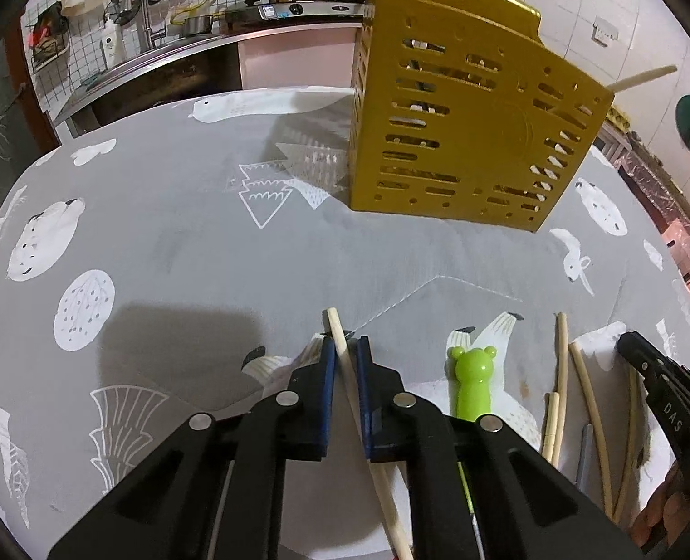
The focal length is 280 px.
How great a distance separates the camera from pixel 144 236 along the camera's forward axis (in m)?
0.15

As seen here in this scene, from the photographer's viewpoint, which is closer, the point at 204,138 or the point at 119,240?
the point at 119,240

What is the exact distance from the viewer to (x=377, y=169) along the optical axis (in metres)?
0.15

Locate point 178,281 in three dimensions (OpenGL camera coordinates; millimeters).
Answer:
(-91, -1, -135)

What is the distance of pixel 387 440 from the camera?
66 mm

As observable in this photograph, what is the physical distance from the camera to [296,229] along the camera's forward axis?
15.9 cm

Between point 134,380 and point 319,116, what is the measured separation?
249 millimetres

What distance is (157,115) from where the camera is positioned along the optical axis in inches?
9.05

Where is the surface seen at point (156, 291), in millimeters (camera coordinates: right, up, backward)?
(-105, -7, -130)

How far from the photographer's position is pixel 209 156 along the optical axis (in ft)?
0.62

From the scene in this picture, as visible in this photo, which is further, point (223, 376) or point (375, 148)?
point (375, 148)

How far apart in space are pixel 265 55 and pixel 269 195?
36.81 inches

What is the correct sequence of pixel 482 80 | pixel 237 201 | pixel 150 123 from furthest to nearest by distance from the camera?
pixel 150 123 > pixel 237 201 > pixel 482 80

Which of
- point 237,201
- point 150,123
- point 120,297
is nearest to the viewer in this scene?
point 120,297

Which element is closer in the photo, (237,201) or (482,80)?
(482,80)

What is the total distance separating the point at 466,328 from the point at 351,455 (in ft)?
0.28

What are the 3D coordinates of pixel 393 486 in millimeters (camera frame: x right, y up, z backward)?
(20, -84, -90)

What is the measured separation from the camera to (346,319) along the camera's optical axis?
0.13 m

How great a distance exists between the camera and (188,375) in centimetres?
11.2

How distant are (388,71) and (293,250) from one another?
0.10 meters

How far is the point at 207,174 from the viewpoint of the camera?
0.18 meters

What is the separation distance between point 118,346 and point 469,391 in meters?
0.18

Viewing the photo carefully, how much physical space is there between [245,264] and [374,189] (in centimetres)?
8.5
